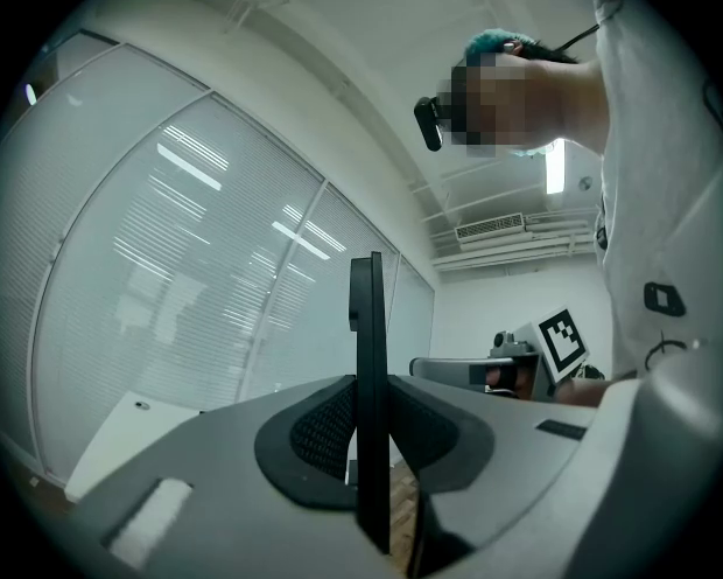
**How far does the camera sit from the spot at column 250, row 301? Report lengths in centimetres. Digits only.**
82.8

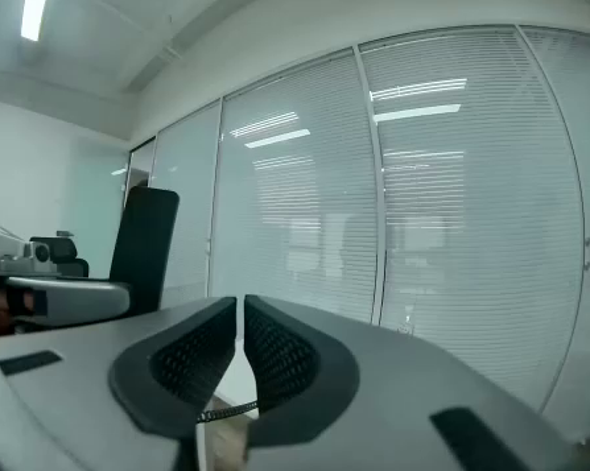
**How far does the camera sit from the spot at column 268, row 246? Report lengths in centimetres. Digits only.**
118.0

